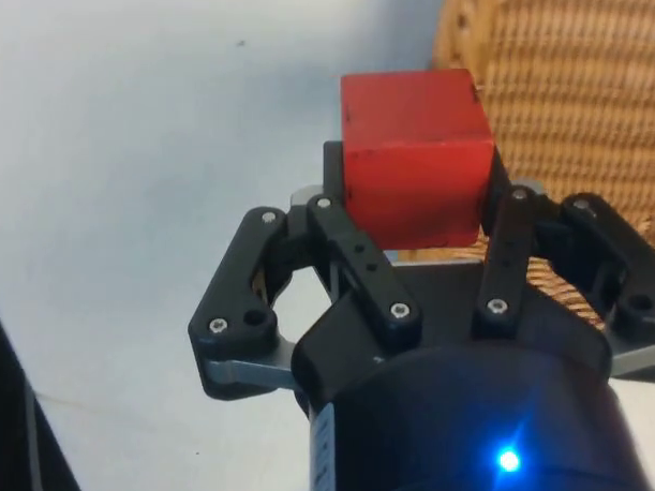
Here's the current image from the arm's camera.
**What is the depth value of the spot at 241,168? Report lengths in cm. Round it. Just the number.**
38

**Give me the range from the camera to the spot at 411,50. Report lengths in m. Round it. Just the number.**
0.33

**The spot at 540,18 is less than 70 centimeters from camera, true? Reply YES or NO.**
YES

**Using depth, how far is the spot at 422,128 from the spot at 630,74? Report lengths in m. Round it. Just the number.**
0.19

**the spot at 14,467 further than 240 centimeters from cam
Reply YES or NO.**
NO

